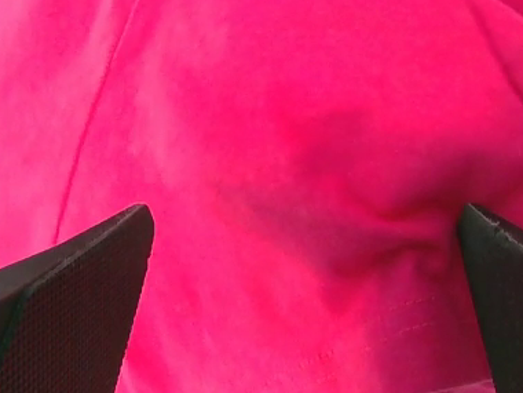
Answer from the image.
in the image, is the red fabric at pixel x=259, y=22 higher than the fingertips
yes

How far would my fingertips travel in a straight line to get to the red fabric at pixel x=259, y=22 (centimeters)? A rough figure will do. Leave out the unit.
6

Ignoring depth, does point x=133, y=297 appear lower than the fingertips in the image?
yes

